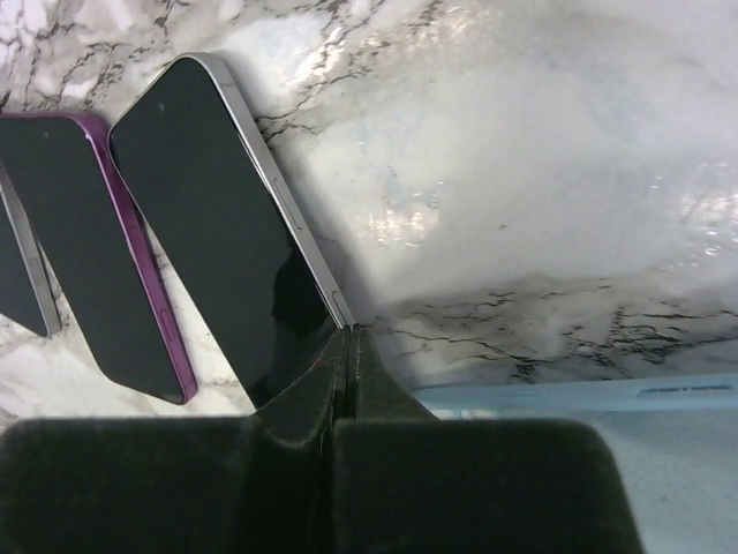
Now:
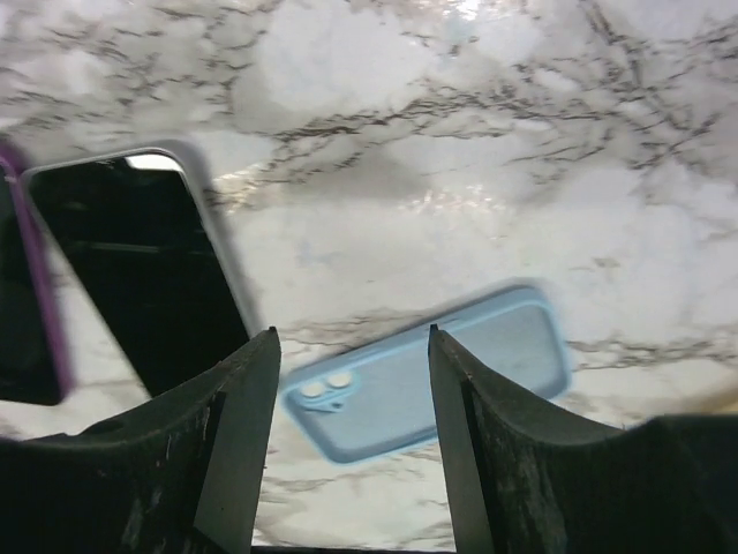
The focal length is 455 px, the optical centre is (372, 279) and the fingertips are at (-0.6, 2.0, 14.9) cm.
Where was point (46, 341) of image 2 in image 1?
[160, 331]
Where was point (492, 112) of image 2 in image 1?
out of view
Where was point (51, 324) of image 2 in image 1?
[162, 313]
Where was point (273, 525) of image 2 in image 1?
out of view
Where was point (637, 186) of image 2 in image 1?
out of view
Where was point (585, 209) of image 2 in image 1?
out of view
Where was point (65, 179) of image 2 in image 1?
[133, 128]
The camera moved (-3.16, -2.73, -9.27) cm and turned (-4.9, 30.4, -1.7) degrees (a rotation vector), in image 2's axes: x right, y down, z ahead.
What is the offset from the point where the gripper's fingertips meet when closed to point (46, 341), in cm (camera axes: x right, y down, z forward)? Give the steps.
Match in image 1: (160, 331)
Lens distortion: small
With the camera's turn undone = (160, 331) rotated by (4.9, -30.4, 1.7) degrees = (-285, 295)
Shift in x = -285 - 46 = -331 px
Pixels from centre = -285 - 372 = -657 px
Depth = (focal length × move right - pixels from centre × move ahead) / shift = (455 × (-3.16) - (-657) × (-9.27)) / (-331) = (-1437.8 - 6090.39) / (-331) = -7528.19 / (-331) = 22.7 cm
Right of the camera ≈ -16.5 cm
Down from the camera ≈ 3.1 cm
From the fingertips = (right, down, depth) - fingertips = (-16.5, 3.1, 22.7) - (-0.6, 2.0, 14.9) = (-15.9, 1.1, 7.8) cm
Would the fingertips close on that exact spot? no
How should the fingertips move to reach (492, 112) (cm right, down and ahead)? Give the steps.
Match in image 1: out of view, so can't triangulate
Depth ≈ 18.4 cm
Right of the camera = (x - centre x) × depth / focal length = (492 - 372) × 18.4 / 455 = 4.9 cm
Down from the camera = (y - centre y) × depth / focal length = (112 - 279) × 18.4 / 455 = -6.8 cm
From the fingertips = (right, down, depth) - fingertips = (4.9, -6.8, 18.4) - (-0.6, 2.0, 14.9) = (5.5, -8.8, 3.5) cm
Would the fingertips close on that exact spot? no
